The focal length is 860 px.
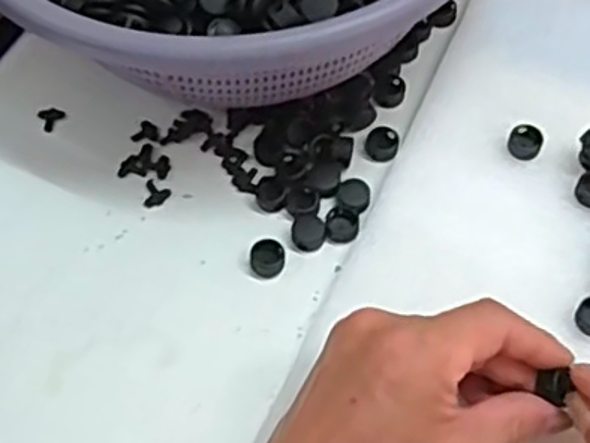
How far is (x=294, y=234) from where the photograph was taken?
44.1cm

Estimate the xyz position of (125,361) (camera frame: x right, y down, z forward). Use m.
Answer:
(-0.081, 0.066, 0.421)

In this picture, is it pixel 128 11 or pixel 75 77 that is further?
pixel 75 77

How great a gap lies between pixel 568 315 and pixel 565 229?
0.149 ft

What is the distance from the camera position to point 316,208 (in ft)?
1.462

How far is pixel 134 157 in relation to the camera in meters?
0.469

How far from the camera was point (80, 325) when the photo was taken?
430 millimetres

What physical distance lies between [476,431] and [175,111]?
24.1 centimetres

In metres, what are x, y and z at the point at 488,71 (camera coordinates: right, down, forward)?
(0.108, -0.084, 0.474)

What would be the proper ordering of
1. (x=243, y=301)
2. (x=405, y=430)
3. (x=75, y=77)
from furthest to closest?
(x=75, y=77)
(x=243, y=301)
(x=405, y=430)

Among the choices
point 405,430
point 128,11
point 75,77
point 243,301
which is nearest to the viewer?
point 405,430

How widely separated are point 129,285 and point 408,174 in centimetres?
15.3

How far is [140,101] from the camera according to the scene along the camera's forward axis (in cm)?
48.1

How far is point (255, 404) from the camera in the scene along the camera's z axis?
407 mm

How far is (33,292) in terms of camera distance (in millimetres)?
438

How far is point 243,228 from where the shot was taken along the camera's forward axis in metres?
0.445

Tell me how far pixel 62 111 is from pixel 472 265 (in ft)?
0.790

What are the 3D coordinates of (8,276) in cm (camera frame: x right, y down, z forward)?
(-14.4, 2.7, 44.2)

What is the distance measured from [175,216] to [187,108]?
67mm

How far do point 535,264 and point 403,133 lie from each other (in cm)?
9.8

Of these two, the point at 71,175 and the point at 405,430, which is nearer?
the point at 405,430

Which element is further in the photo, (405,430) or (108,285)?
(108,285)

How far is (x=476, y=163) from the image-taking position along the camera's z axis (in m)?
0.450
